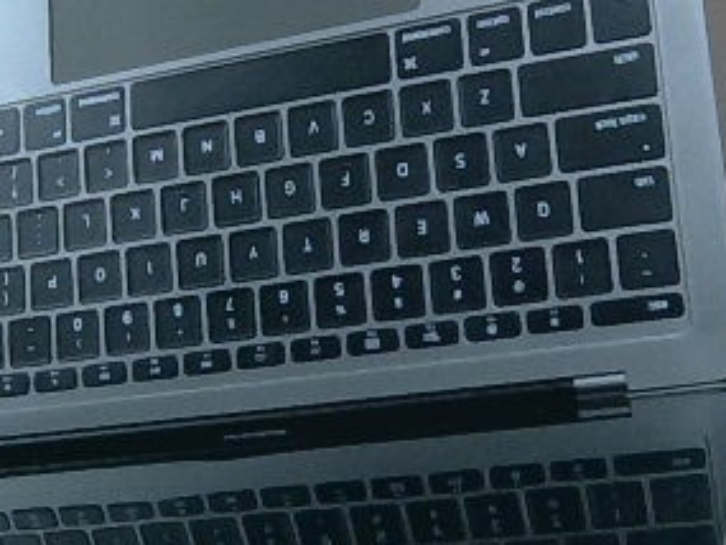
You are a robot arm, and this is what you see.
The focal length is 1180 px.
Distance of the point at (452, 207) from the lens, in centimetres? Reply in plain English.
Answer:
The point at (452, 207) is at a depth of 35.3 cm.
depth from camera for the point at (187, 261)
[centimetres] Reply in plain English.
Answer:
In this image, the depth of the point at (187, 261) is roughly 38.3 cm.
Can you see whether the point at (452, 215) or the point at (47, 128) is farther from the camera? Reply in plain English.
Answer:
Comparing how far the point at (452, 215) and the point at (47, 128) are from the camera, the farther is the point at (47, 128).
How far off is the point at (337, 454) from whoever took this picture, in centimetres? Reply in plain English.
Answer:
Looking through the camera, the point at (337, 454) is about 32.8 cm away.
